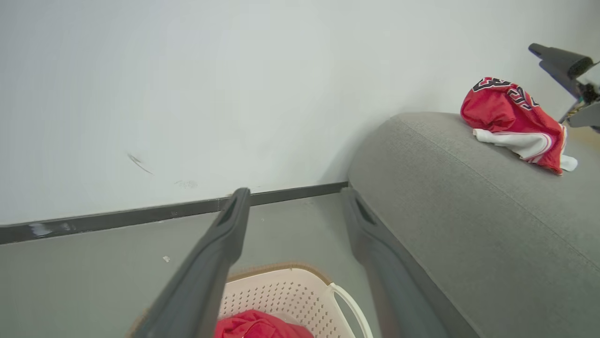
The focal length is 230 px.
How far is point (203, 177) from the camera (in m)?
0.533
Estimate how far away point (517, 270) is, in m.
0.341
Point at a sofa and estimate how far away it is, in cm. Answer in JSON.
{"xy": [469, 211], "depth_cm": 39.9}
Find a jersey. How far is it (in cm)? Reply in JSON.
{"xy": [506, 114], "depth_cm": 43.2}
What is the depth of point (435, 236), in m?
0.449
